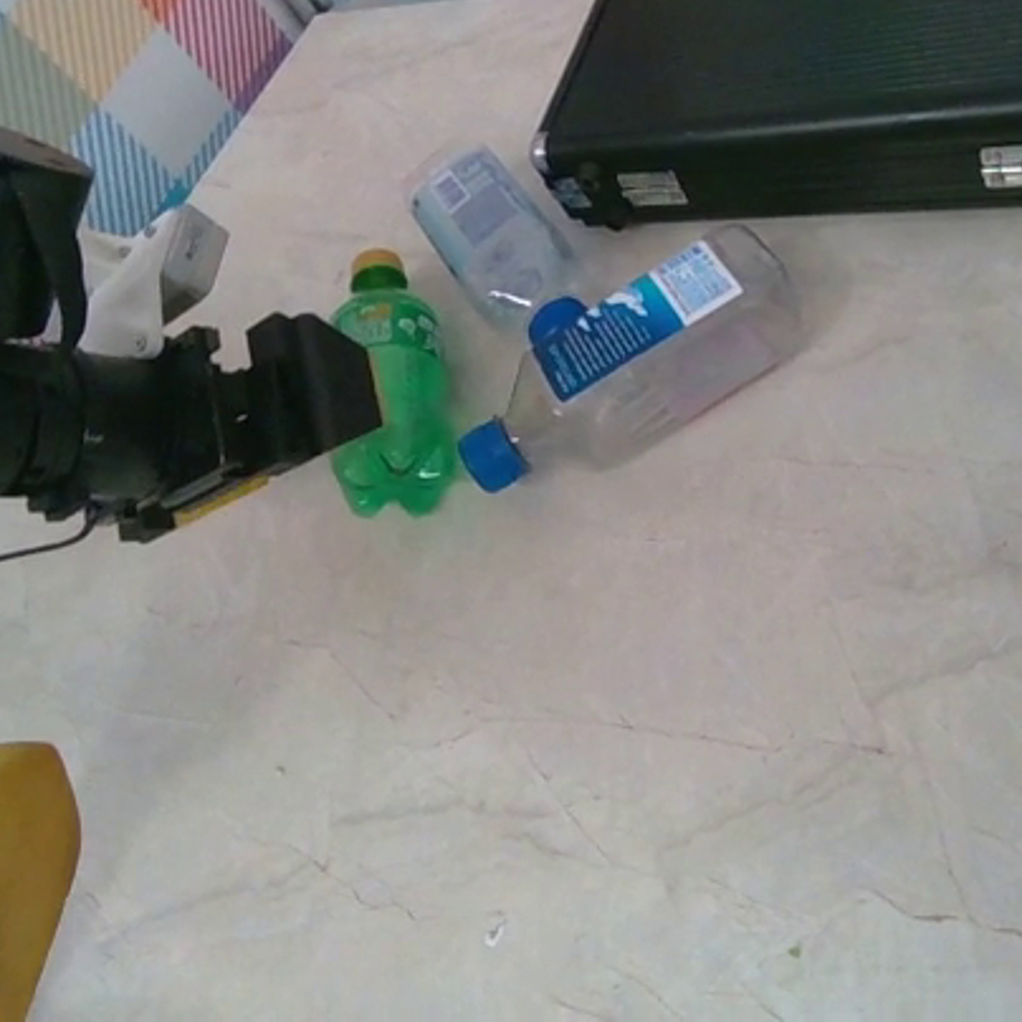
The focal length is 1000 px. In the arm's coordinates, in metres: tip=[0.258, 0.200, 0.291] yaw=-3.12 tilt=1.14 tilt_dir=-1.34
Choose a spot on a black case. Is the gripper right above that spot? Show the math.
Black case: at (917, 13)
Spot straight below the gripper: below the image
Gap right in the image ≈ 0.080 m
Gap up in the image ≈ 0.369 m
Image right, in the arm's axes = (cos(yaw), sin(yaw)) = (cos(-3.12), sin(-3.12)) = (-1.000, -0.022)
Image up, in the arm's axes = (-sin(yaw), cos(yaw)) = (0.022, -1.000)
Move = gap right · image right + gap up · image up = 0.080 · (-1.000, -0.022) + 0.369 · (0.022, -1.000) = (-0.072, -0.371) m
Target = tip + move = (0.258, 0.200) + (-0.072, -0.371) = (0.186, -0.171) m
Distance to move = √((-0.072)² + (-0.371)²) = 0.378 m
Lined up (within 0.02 m)? 0.378 ≥ 0.02, so no
